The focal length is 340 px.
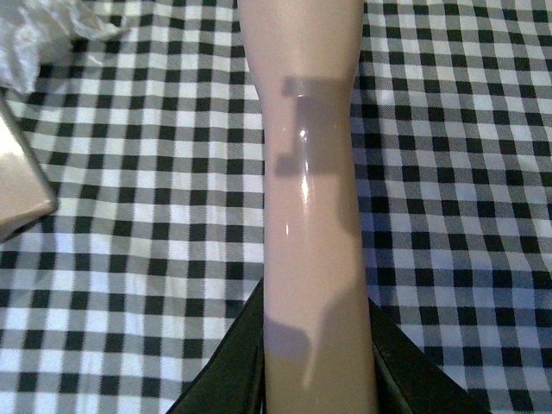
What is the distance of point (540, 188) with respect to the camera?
0.20m

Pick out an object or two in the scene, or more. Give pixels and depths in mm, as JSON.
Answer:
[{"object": "trash", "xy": [34, 34], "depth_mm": 201}, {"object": "brush handle", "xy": [311, 172], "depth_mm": 80}]

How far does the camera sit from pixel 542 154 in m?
0.21

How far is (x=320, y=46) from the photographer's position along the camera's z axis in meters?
0.09

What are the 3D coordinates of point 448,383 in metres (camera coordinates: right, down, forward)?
(0.032, 0.032, 0.063)

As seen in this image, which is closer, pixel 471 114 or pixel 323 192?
pixel 323 192

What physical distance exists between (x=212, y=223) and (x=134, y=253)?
0.147ft

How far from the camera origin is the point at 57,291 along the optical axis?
18.2 centimetres

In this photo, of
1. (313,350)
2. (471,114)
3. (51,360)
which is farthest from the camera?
(471,114)

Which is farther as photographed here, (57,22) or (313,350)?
(57,22)

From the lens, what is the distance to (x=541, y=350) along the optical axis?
0.587 feet

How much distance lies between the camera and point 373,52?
227 mm

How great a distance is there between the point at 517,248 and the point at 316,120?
0.572ft

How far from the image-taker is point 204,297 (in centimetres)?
18.3

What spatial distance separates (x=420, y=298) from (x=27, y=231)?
22.1 centimetres

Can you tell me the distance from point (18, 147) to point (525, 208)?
0.30 metres

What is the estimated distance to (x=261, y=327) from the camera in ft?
0.25

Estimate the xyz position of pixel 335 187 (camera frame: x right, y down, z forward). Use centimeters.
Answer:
(1.4, -0.5, 7.9)
